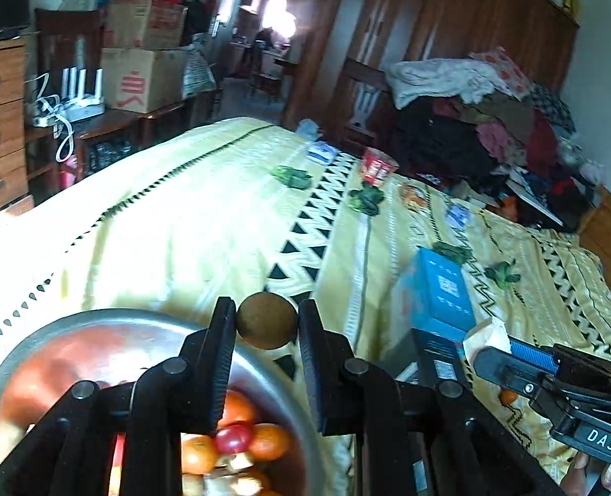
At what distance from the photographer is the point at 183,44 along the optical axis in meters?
1.51

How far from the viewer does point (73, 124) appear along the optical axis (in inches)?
36.62

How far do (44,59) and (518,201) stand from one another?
2439mm

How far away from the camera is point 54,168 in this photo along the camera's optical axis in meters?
0.92

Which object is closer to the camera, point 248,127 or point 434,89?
point 248,127

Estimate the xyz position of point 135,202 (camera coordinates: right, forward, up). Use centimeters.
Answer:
(-31.8, 51.9, 8.4)

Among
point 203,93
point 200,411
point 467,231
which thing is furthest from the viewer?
point 203,93

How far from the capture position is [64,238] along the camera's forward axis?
36.9 centimetres

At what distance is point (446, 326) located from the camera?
339 mm

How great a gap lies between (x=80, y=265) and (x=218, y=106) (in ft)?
9.36

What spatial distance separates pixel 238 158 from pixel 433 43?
169.5 centimetres

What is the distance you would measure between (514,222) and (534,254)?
1.248 feet

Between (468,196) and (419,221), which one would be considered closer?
(419,221)

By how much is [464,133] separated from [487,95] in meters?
0.28

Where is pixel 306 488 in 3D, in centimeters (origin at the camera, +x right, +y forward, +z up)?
(0.7, 20.7, -20.5)

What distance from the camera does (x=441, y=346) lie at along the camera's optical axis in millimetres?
325

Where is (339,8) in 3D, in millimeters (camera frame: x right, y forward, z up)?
(271, 1577, 1542)

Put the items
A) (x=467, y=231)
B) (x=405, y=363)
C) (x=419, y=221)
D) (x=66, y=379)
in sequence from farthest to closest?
(x=467, y=231), (x=419, y=221), (x=405, y=363), (x=66, y=379)

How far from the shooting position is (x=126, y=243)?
0.43m

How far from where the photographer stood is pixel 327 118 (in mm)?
1983

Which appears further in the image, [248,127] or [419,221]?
[248,127]

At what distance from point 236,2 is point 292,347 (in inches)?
107.58

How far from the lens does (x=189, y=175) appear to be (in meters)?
0.67
